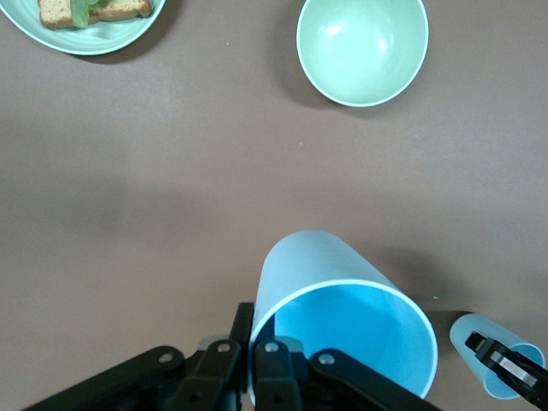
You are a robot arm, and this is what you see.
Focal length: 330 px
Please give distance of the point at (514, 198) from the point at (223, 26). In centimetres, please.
42.3 cm or so.
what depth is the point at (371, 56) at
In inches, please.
Close to 14.7 in.
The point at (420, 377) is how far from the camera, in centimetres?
The point at (420, 377) sits about 13.5 cm away.
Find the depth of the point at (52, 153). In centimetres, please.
The point at (52, 153) sits about 40.0 cm away.
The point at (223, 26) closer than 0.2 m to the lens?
nope
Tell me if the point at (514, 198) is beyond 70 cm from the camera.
nope
